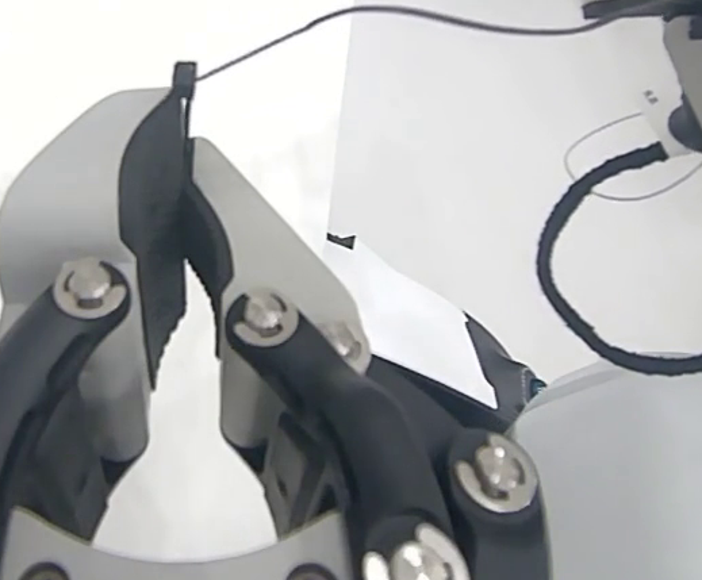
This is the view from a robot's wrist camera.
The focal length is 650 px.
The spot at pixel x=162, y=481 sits 31.0 cm from the camera.
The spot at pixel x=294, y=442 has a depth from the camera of 8.7 cm.
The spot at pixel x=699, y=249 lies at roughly 311.9 cm from the camera.
